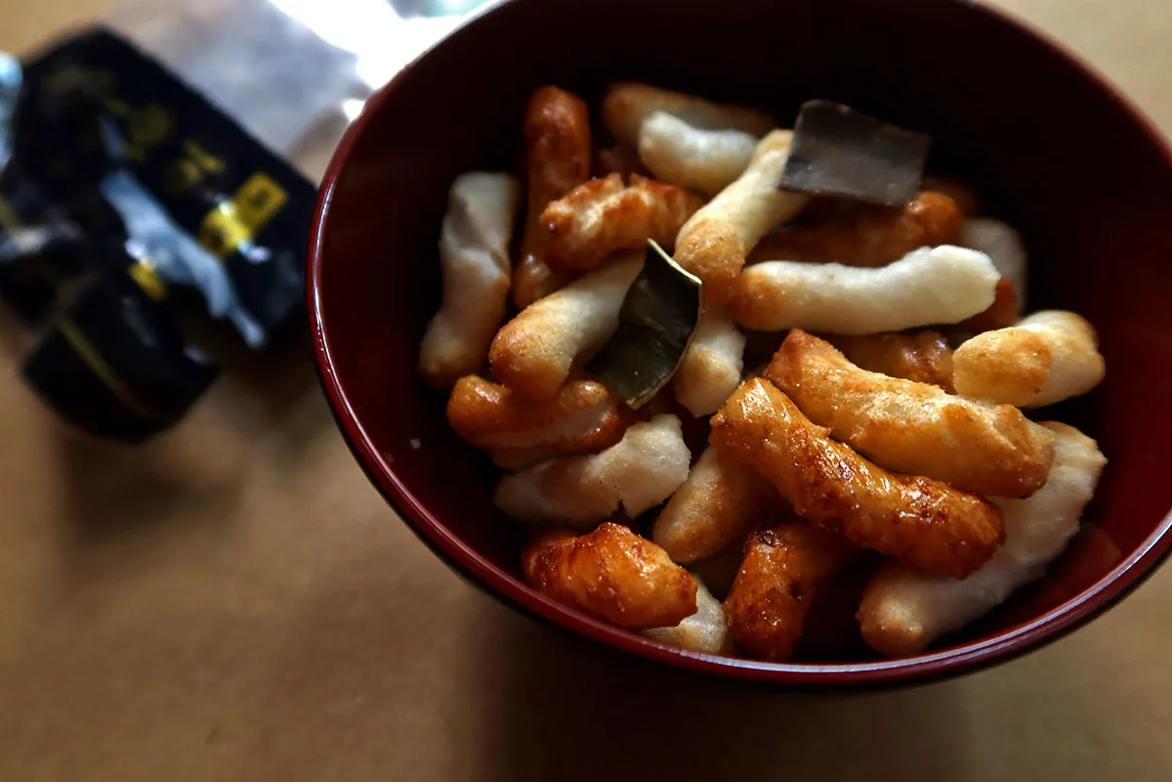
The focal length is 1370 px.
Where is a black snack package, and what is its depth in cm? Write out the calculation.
Position in the image: (169, 176)
Edges: (33, 61), (300, 291)
Size in the image = √((300 - 33)² + (291 - 61)²) = 352 px
Physical size ≈ 6.0 cm
Depth = focal length × physical size / size in the image = 1370 × 6.0 / 352 = 23.4 cm
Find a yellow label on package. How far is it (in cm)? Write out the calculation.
Position in the image: (241, 215)
Edges: (206, 247), (277, 184)
Size in the image = √((277 - 206)² + (247 - 184)²) = 95 px
Physical size ≈ 1.6 cm
Depth = focal length × physical size / size in the image = 1370 × 1.6 / 95 = 23.1 cm
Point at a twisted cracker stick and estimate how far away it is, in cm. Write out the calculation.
Position in the image: (856, 488)
Edges: (717, 412), (986, 558)
Size in the image = √((986 - 717)² + (558 - 412)²) = 306 px
Physical size ≈ 3.7 cm
Depth = focal length × physical size / size in the image = 1370 × 3.7 / 306 = 16.6 cm
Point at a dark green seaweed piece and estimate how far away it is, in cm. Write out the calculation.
Position in the image: (650, 329)
Edges: (622, 398), (678, 264)
Size in the image = √((678 - 622)² + (398 - 264)²) = 145 px
Physical size ≈ 1.9 cm
Depth = focal length × physical size / size in the image = 1370 × 1.9 / 145 = 18.0 cm
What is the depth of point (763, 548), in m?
0.171
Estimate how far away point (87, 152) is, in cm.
23.5
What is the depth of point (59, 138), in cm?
23.5
